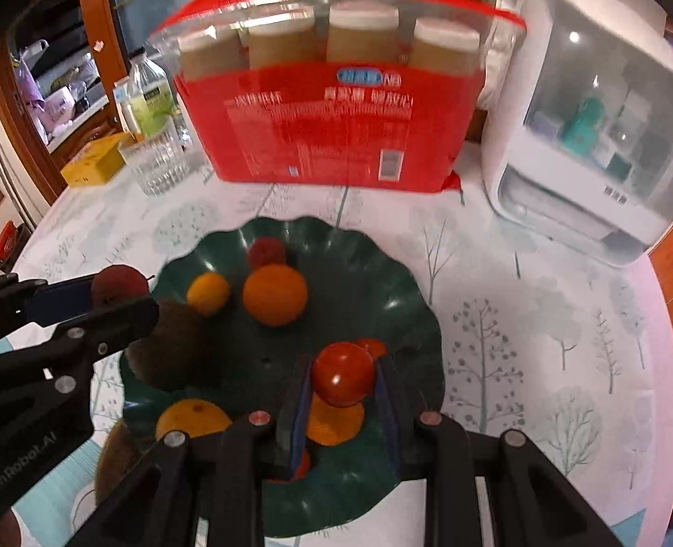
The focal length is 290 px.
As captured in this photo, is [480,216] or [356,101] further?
[480,216]

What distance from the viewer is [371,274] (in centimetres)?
21.7

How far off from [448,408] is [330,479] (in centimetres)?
9.5

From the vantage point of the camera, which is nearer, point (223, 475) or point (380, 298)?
point (223, 475)

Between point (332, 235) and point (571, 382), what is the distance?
251 mm

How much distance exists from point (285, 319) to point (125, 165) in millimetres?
465

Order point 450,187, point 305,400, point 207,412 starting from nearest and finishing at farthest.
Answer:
point 305,400 < point 207,412 < point 450,187

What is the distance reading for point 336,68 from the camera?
0.179 m

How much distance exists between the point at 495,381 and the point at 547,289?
11.9cm

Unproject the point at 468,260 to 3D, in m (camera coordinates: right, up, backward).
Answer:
(0.123, 0.013, -0.245)

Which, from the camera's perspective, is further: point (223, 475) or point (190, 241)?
point (190, 241)

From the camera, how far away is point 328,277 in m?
0.225

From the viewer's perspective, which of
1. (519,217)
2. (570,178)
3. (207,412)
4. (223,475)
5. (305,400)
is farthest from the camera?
(519,217)

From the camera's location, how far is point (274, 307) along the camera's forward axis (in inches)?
7.28

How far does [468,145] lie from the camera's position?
0.360m

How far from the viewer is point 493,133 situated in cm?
24.3

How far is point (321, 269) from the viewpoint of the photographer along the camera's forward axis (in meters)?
0.228

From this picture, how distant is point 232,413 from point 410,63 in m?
0.293

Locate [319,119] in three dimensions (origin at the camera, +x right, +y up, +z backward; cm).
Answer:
(-1.6, 13.7, -22.6)

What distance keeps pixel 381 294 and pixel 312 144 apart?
0.157 meters

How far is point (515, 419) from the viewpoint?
16.3 cm

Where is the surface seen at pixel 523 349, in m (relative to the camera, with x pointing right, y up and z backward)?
(0.157, -0.062, -0.194)

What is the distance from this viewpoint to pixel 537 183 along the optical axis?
22.3 cm
